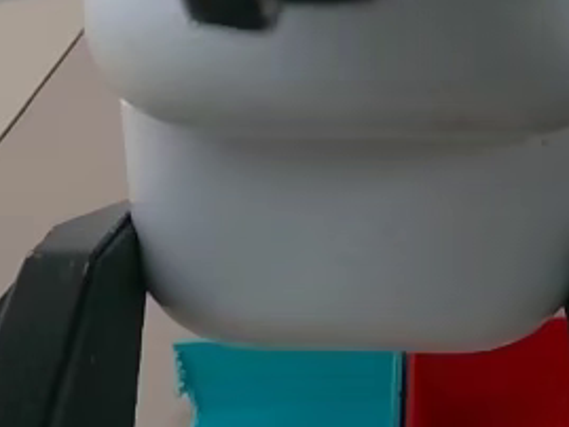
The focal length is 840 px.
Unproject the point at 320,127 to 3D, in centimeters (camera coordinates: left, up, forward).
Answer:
(-0.3, 0.8, 7.4)

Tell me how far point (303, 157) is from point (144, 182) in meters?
0.018

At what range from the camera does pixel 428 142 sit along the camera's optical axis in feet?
0.255

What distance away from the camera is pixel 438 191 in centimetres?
8.3

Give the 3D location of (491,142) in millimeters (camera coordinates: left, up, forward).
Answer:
(-19, 7, 77)

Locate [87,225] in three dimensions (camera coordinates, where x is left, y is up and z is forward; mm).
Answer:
(22, -1, 91)

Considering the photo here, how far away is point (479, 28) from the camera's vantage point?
0.068m

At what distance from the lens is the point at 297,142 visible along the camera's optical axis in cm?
8.0

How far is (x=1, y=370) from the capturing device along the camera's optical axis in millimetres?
66

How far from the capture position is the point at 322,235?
0.087 m

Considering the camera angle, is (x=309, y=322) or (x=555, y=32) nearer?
(x=555, y=32)

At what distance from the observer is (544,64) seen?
0.068 m

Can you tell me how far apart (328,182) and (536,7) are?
26mm

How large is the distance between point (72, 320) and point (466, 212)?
40 millimetres

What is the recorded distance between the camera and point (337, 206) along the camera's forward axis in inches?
3.33

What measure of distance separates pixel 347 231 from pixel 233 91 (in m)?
0.022

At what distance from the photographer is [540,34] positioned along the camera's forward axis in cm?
6.8

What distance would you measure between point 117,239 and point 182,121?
1.8 centimetres
